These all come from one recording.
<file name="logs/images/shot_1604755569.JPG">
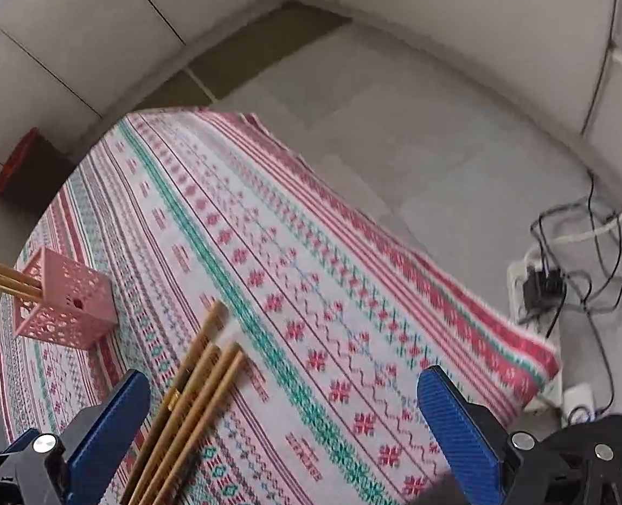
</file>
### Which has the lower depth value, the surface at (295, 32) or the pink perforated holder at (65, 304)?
the pink perforated holder at (65, 304)

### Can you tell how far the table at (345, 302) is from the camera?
~9.3 inches

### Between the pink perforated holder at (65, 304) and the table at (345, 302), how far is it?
~9.9 inches

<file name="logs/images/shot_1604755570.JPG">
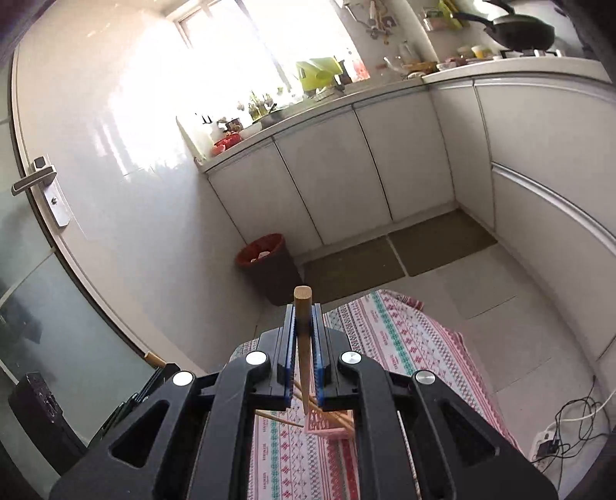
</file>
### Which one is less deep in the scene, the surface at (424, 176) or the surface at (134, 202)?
the surface at (134, 202)

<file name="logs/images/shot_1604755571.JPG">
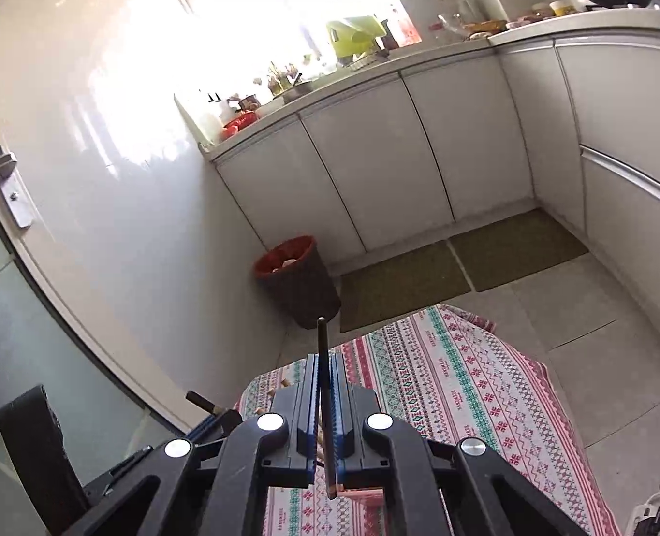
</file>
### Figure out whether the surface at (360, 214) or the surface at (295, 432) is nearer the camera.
the surface at (295, 432)

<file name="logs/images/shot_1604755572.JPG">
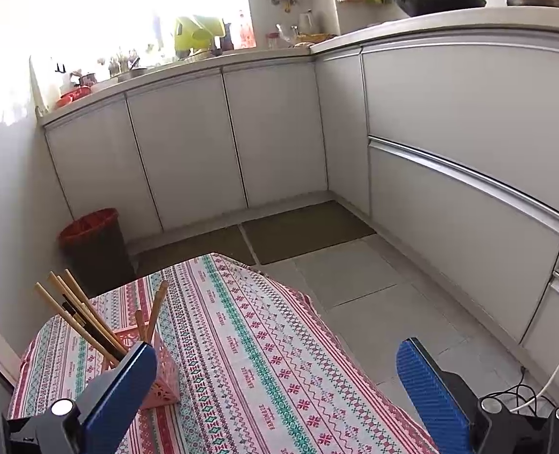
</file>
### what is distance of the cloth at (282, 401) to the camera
~13.2 inches

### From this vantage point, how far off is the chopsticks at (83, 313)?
~12.2 inches

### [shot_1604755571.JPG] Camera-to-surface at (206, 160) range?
~41.5 inches

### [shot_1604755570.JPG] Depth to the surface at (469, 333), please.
~24.3 inches

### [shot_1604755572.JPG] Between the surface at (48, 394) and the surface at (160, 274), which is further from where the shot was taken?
the surface at (160, 274)

